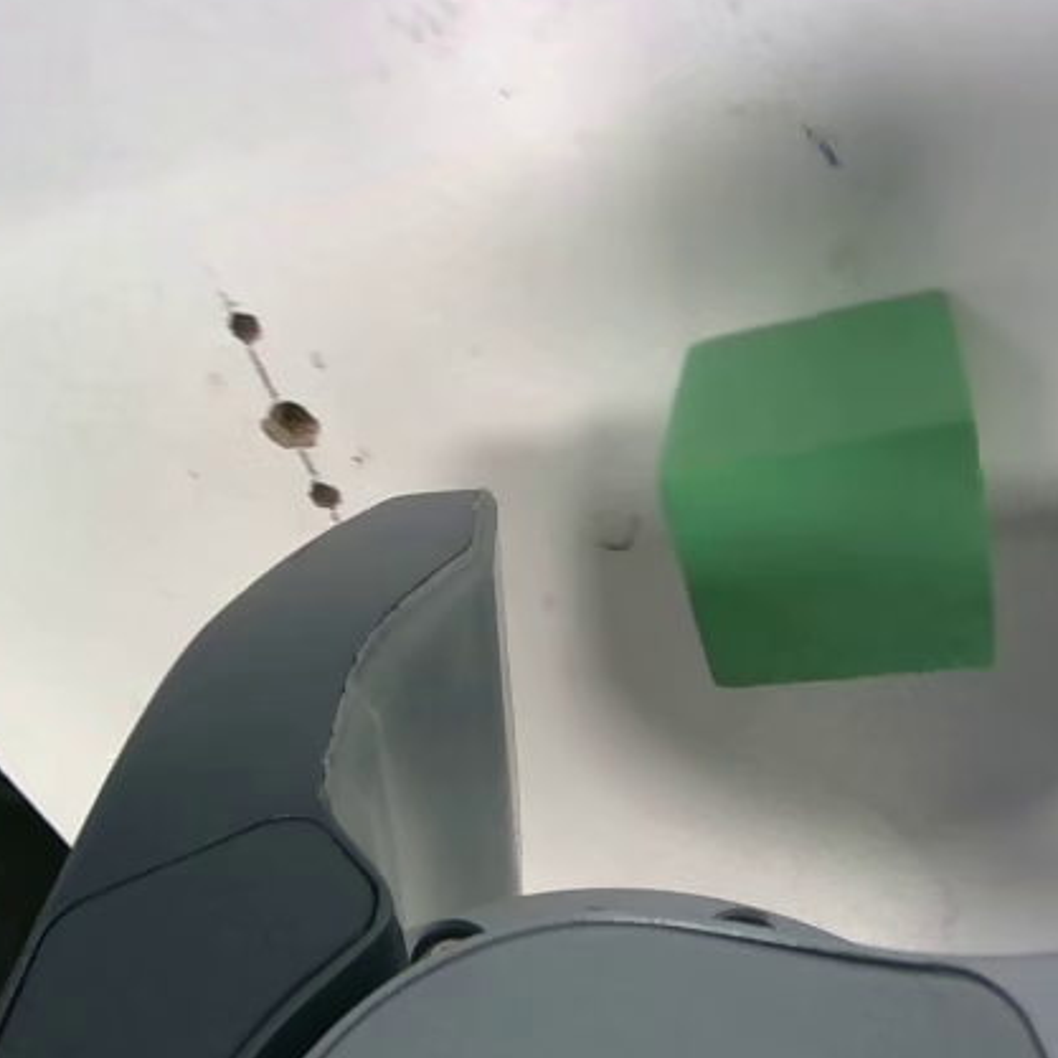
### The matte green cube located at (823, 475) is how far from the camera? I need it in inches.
about 4.8 inches

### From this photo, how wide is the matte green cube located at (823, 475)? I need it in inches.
about 1.5 inches

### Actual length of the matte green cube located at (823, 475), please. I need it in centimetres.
about 5.4 centimetres

